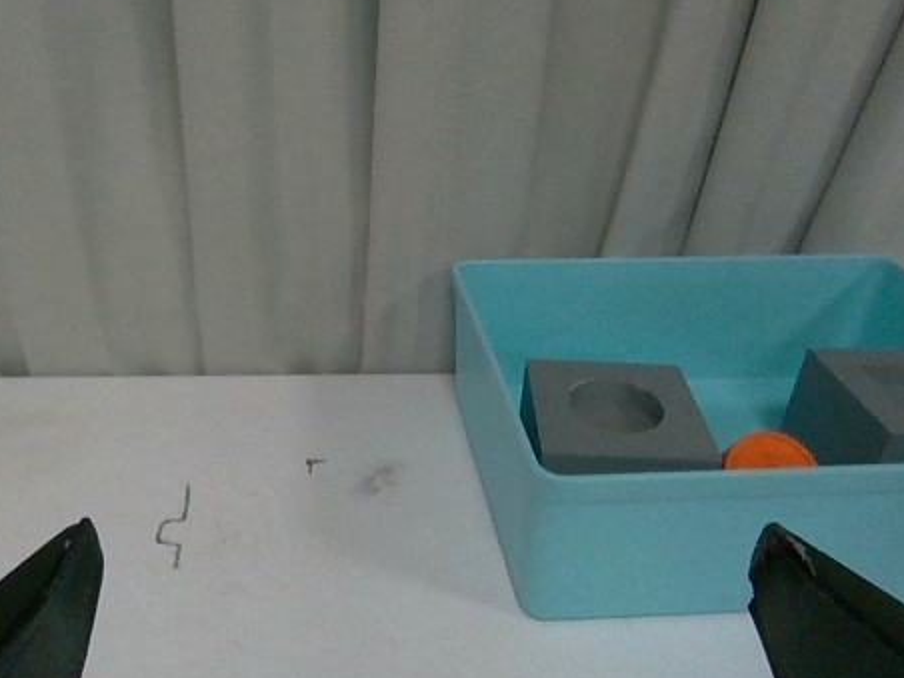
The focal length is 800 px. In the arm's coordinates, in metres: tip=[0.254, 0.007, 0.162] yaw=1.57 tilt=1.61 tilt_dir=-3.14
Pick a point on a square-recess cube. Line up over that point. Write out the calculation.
Square-recess cube: pixel (865, 403)
Spot straight below the gripper: below the picture
Error right in the picture ~ 0.285 m
Error up in the picture ~ 0.298 m
Picture right, in the arm's axes = (cos(yaw), sin(yaw)) = (cos(1.57), sin(1.57)) = (0.001, 1.000)
Picture up, in the arm's axes = (-sin(yaw), cos(yaw)) = (-1.000, 0.001)
Move = error right * picture right + error up * picture up = 0.285 * (0.001, 1.000) + 0.298 * (-1.000, 0.001) = (-0.298, 0.285) m
Goal = tip + move = (0.254, 0.007) + (-0.298, 0.285) = (-0.044, 0.292) m
Distance to move = sqrt((-0.298)**2 + 0.285**2) = 0.412 m
Lined up before moving (within 0.02 m)? 0.412 >= 0.02, so no
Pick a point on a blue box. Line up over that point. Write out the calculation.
Blue box: pixel (633, 543)
Spot straight below the gripper: below the picture
Error right in the picture ~ 0.135 m
Error up in the picture ~ 0.216 m
Picture right, in the arm's axes = (cos(yaw), sin(yaw)) = (cos(1.57), sin(1.57)) = (0.001, 1.000)
Picture up, in the arm's axes = (-sin(yaw), cos(yaw)) = (-1.000, 0.001)
Move = error right * picture right + error up * picture up = 0.135 * (0.001, 1.000) + 0.216 * (-1.000, 0.001) = (-0.216, 0.135) m
Goal = tip + move = (0.254, 0.007) + (-0.216, 0.135) = (0.038, 0.142) m
Distance to move = sqrt((-0.216)**2 + 0.135**2) = 0.255 m
Lined up before moving (within 0.02 m)? 0.255 >= 0.02, so no
